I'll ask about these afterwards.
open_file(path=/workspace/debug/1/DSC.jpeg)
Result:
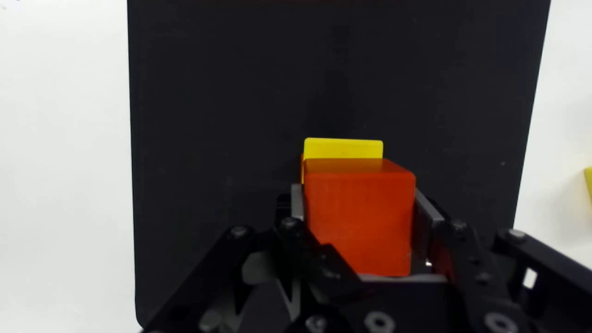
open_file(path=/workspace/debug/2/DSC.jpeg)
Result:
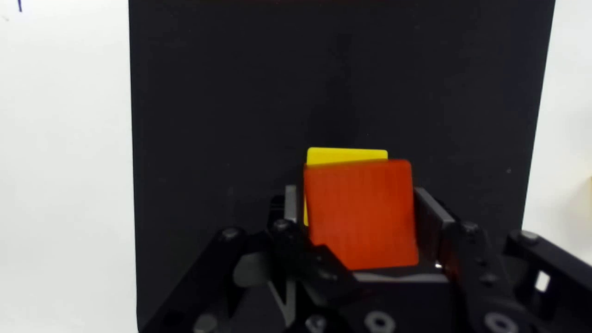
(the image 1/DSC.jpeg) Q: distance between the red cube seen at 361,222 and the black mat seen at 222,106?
About 8.1 inches.
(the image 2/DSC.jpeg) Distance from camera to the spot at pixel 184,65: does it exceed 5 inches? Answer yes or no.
Yes.
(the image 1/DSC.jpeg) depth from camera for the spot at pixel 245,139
About 12.7 inches.
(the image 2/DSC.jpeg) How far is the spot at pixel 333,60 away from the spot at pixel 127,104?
About 7.8 inches.
